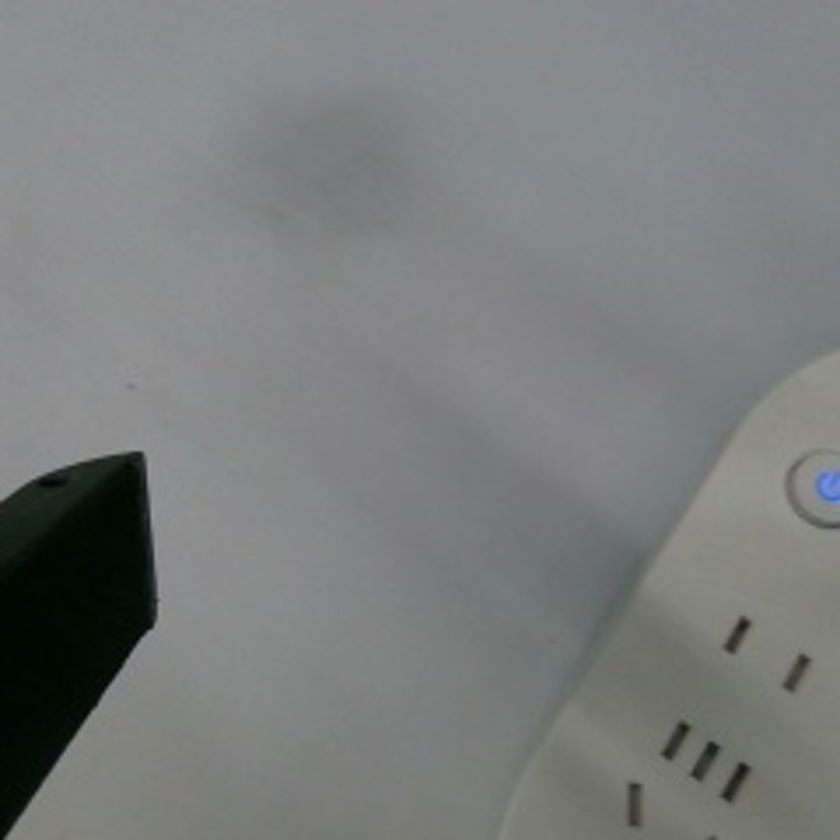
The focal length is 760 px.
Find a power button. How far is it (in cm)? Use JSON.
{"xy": [827, 477], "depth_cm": 15.9}
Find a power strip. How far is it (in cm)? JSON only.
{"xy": [754, 726], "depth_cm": 14.5}
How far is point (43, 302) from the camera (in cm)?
23.1
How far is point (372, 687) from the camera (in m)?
0.18
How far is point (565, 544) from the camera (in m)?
0.19
